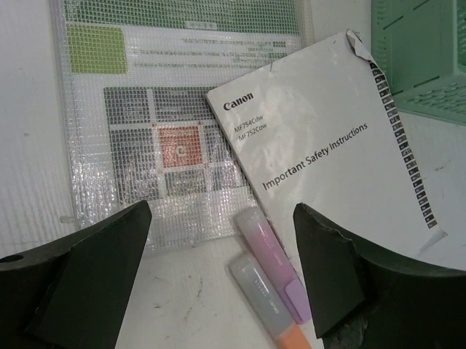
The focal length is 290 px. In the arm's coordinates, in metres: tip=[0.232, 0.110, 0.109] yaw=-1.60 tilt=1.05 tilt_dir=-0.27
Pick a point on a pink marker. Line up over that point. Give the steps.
Pink marker: at (251, 222)
Going straight down, the gripper lands at: (182, 209)
Gap right in the picture ≈ 0.059 m
Gap up in the picture ≈ -0.010 m
Picture right, in the arm's axes = (cos(yaw), sin(yaw)) = (cos(-1.60), sin(-1.60)) = (-0.029, -1.000)
Picture up, in the arm's axes = (-sin(yaw), cos(yaw)) = (1.000, -0.029)
Move = gap right * picture right + gap up * picture up = 0.059 * (-0.029, -1.000) + (-0.010) * (1.000, -0.029) = (-0.012, -0.059) m
Target = tip + move = (0.232, 0.110) + (-0.012, -0.059) = (0.220, 0.051) m
Length of the move = sqrt((-0.012)^2 + (-0.059)^2) = 0.060 m
Already lined up (within 0.02 m)? 0.060 >= 0.02, so no
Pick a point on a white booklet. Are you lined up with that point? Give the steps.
White booklet: at (311, 125)
Going straight down, the gripper lands at: (182, 209)
Gap right in the picture ≈ 0.117 m
Gap up in the picture ≈ 0.080 m
Picture right, in the arm's axes = (cos(yaw), sin(yaw)) = (cos(-1.60), sin(-1.60)) = (-0.029, -1.000)
Picture up, in the arm's axes = (-sin(yaw), cos(yaw)) = (1.000, -0.029)
Move = gap right * picture right + gap up * picture up = 0.117 * (-0.029, -1.000) + 0.080 * (1.000, -0.029) = (0.077, -0.119) m
Target = tip + move = (0.232, 0.110) + (0.077, -0.119) = (0.309, -0.009) m
Length of the move = sqrt(0.077^2 + (-0.119)^2) = 0.142 m
Lined up (within 0.02 m)? 0.142 >= 0.02, so no
